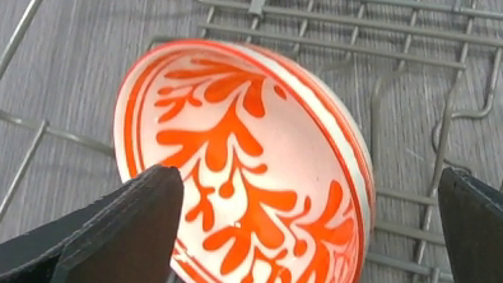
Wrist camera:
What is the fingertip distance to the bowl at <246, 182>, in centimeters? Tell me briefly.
Approximately 8.6 centimetres.
